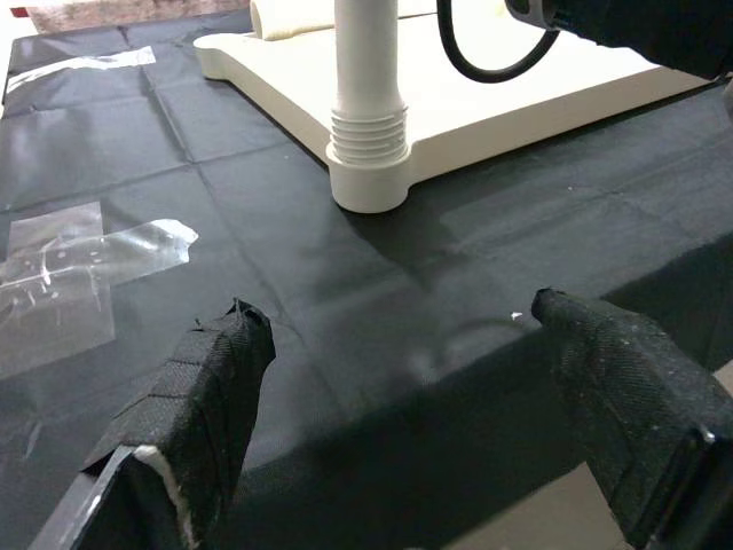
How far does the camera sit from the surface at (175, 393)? 6.9 centimeters
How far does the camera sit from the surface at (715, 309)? 29.9 centimeters
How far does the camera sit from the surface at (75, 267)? 28.5 centimeters
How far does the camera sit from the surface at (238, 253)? 29.3 centimeters
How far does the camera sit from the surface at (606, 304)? 8.8 centimeters
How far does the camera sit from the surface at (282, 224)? 31.9 centimeters
